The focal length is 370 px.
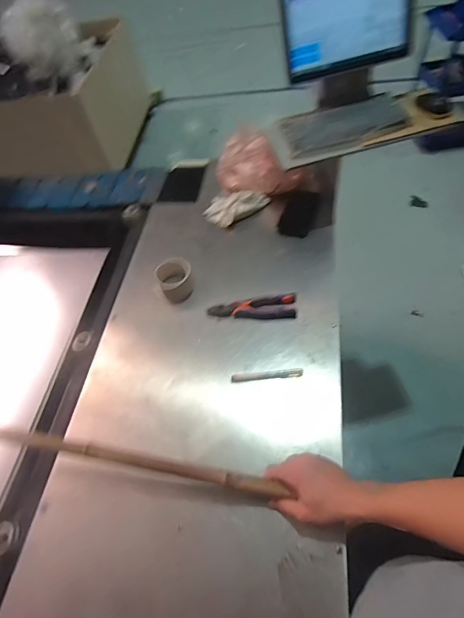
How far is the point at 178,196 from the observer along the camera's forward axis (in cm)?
104.9

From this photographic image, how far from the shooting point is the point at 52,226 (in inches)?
41.88

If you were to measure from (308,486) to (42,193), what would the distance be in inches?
39.78

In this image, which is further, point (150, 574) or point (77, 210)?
point (77, 210)

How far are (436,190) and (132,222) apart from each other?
1862 millimetres

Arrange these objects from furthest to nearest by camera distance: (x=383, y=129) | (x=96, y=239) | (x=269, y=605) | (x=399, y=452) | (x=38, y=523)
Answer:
(x=399, y=452), (x=96, y=239), (x=383, y=129), (x=38, y=523), (x=269, y=605)

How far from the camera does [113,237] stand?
39.27 inches

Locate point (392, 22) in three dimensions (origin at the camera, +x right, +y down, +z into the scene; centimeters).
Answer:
(34.9, -62.3, 81.1)

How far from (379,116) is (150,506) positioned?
1.006 meters

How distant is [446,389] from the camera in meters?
1.534

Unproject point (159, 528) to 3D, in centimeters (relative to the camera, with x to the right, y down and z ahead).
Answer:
(-11.6, 35.2, 59.6)

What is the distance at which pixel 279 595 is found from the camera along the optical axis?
53.7cm

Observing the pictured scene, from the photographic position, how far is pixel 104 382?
74.7 centimetres

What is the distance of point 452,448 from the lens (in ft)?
3.971

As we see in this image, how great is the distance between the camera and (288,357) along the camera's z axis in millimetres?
737

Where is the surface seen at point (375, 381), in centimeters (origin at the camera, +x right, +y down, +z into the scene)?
(57.6, 29.1, 150.1)

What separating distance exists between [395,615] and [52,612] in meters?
0.473

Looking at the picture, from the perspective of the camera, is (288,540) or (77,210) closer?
(288,540)

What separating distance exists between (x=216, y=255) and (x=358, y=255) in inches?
65.98

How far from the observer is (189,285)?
0.849 metres

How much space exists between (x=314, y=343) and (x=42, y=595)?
0.608 meters

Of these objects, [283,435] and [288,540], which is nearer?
[288,540]

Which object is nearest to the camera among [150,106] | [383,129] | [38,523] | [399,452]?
[38,523]
